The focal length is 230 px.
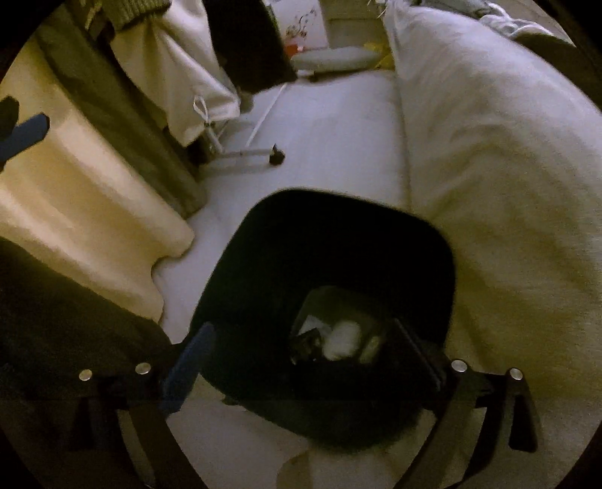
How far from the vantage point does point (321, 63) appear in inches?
32.66

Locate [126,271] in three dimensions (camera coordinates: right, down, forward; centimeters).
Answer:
(-41.8, 4.1, 43.8)

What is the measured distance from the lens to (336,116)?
0.736m

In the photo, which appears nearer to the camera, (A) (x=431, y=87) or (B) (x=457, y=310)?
(B) (x=457, y=310)

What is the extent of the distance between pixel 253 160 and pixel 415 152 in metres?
0.510

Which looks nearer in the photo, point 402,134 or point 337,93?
point 402,134

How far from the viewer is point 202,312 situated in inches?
8.05

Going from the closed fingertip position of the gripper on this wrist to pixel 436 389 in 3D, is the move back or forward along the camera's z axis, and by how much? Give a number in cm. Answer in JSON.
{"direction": "back", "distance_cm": 7.1}

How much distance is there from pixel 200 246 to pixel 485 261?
633 millimetres

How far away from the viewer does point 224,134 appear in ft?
2.618

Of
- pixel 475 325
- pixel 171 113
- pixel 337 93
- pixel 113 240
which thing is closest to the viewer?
pixel 475 325

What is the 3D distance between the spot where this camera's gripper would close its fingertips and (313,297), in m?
0.331

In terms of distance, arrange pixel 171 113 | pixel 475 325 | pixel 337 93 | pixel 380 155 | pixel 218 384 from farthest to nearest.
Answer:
pixel 337 93
pixel 380 155
pixel 171 113
pixel 218 384
pixel 475 325

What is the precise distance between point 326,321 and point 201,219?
0.470 m

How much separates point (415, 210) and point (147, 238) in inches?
23.18

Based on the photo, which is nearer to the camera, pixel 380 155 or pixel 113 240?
pixel 113 240

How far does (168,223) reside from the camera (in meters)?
0.506

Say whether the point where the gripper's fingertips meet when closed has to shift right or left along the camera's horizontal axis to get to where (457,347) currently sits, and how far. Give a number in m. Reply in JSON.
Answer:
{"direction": "right", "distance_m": 0.113}

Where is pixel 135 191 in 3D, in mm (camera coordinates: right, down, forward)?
(-358, -136, 392)

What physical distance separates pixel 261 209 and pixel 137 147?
0.416 m

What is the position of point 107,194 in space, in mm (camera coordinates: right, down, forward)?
(-385, -119, 328)

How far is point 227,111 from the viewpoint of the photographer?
357 millimetres

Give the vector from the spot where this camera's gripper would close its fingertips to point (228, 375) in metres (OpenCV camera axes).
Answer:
(-0.076, 0.090, 0.079)

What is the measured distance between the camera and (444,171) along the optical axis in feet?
0.678

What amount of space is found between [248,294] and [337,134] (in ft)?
2.080

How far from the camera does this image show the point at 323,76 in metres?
0.922

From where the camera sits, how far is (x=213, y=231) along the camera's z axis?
0.616 metres
